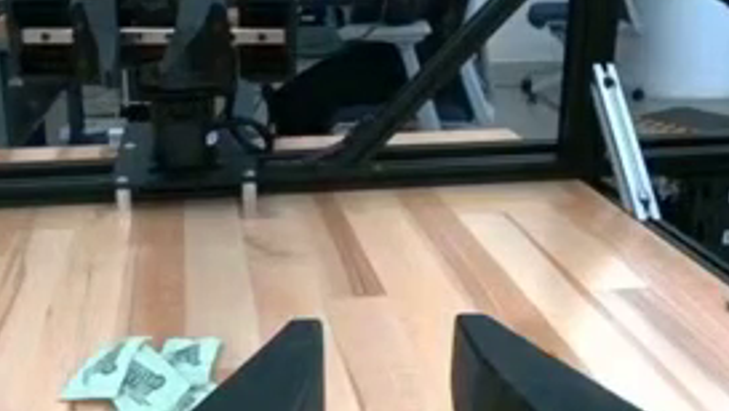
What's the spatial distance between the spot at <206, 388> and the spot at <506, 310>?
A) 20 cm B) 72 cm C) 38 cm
A) 20 cm

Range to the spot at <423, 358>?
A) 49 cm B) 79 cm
A) 49 cm

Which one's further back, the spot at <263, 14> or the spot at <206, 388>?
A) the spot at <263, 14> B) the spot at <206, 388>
A) the spot at <263, 14>

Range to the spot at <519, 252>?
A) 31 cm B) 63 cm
B) 63 cm

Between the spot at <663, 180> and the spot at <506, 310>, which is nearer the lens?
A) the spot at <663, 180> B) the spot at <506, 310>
B) the spot at <506, 310>

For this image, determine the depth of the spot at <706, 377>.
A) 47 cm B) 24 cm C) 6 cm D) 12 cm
A) 47 cm

